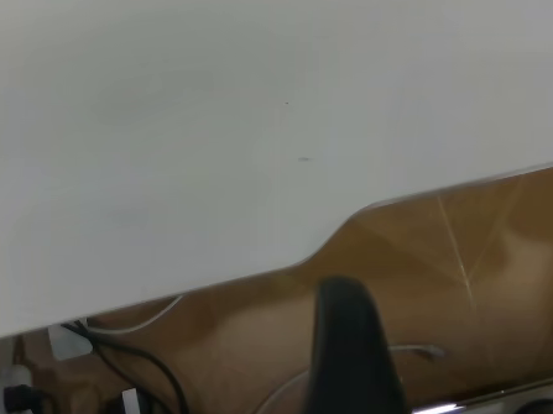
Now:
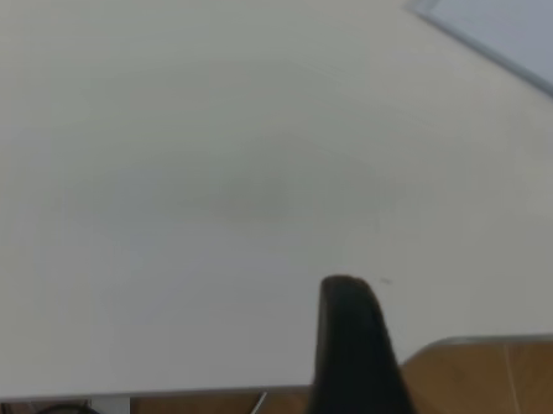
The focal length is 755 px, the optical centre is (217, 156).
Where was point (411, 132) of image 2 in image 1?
out of view
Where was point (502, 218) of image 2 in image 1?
[412, 71]
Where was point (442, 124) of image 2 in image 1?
out of view
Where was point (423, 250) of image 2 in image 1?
[337, 119]
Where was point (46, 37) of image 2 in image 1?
out of view
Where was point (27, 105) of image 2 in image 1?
out of view
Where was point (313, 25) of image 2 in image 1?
out of view
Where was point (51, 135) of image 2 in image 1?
out of view
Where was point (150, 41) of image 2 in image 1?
out of view
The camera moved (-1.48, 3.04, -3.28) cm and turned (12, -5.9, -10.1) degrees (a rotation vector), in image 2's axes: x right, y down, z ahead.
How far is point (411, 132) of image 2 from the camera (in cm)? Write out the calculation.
In image 1: out of view, so can't triangulate
Depth ≈ 51.5 cm
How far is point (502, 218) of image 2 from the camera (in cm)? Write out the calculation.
In image 1: (412, 71)
Lens distortion: small
Corrected for the turn = (412, 71) rotated by (-12, 5.9, 10.1) degrees = (496, 273)
Parallax in y = 273 − 218 = 55 px
Pixels from centre = 273 − 156 = 117 px
Depth = (focal length × move down − pixels from centre × move ahead) / parallax = (755 × 3.04 − 117 × (-3.28)) / 55 = (2295.2 − (-383.76)) / 55 = 2678.96 / 55 = 48.7 cm
